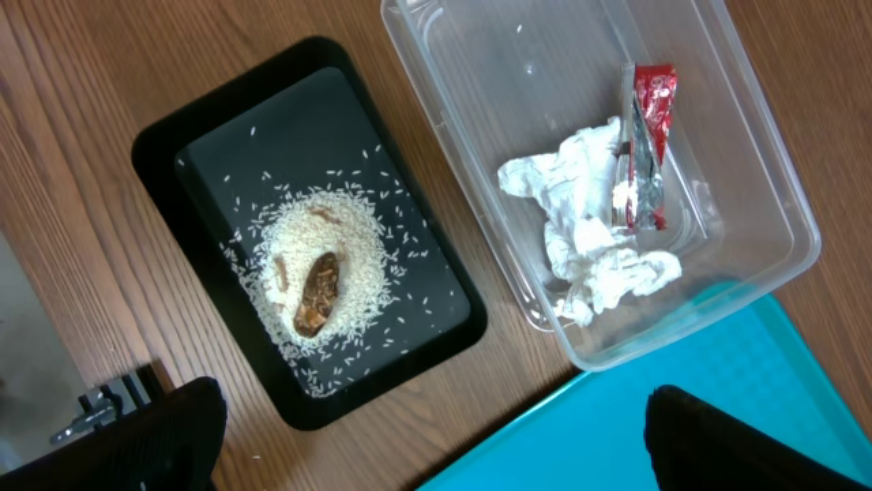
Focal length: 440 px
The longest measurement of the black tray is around 282 millimetres.
